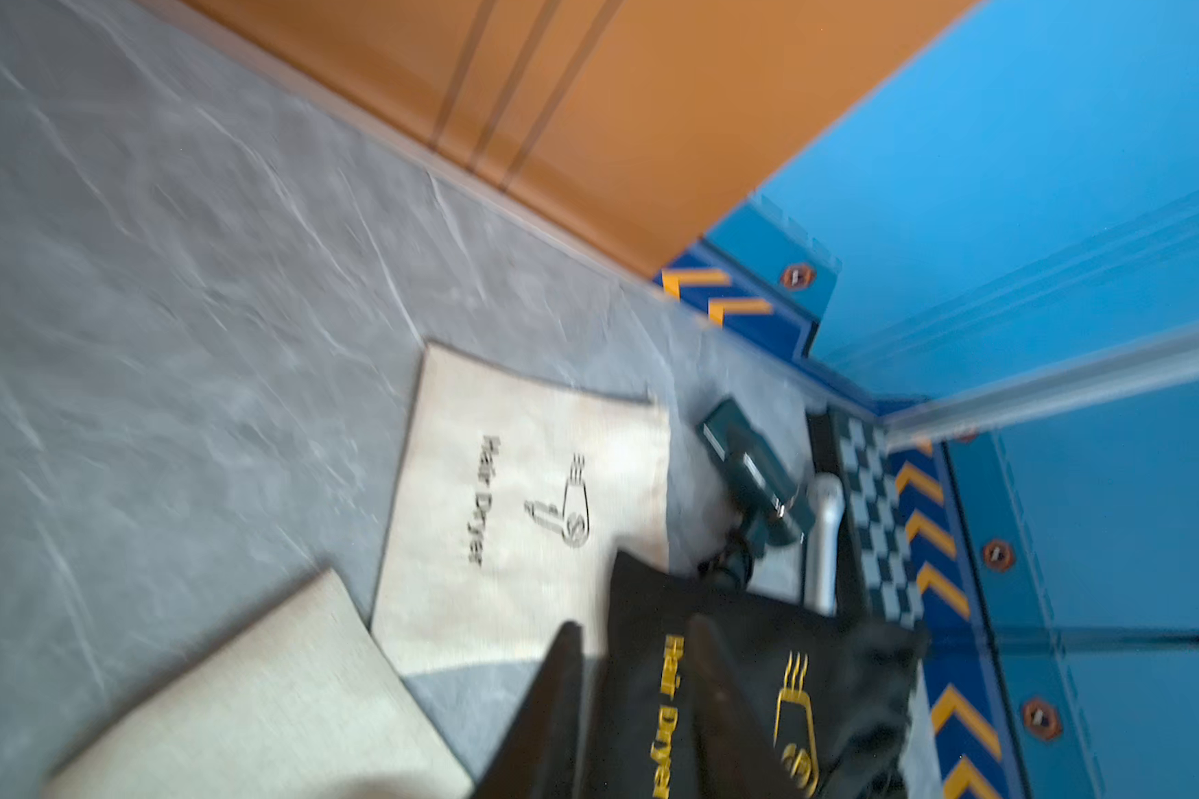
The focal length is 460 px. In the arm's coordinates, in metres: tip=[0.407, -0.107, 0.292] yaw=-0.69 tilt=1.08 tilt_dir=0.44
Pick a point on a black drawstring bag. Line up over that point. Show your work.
Black drawstring bag: at (828, 672)
Where the gripper would land: (366, 633)
Offset right in the image ~ 0.246 m
Offset up in the image ~ -0.022 m
Image right, in the arm's axes = (cos(yaw), sin(yaw)) = (cos(-0.69), sin(-0.69)) = (0.771, -0.637)
Image up, in the arm's axes = (-sin(yaw), cos(yaw)) = (0.637, 0.771)
Move = offset right * image right + offset up * image up = 0.246 * (0.771, -0.637) + (-0.022) * (0.637, 0.771) = (0.176, -0.174) m
New position = tip + move = (0.407, -0.107) + (0.176, -0.174) = (0.583, -0.281) m
Distance to move = sqrt(0.176**2 + (-0.174)**2) = 0.247 m
Lined up before the move (within 0.02 m)? 0.247 >= 0.02, so no
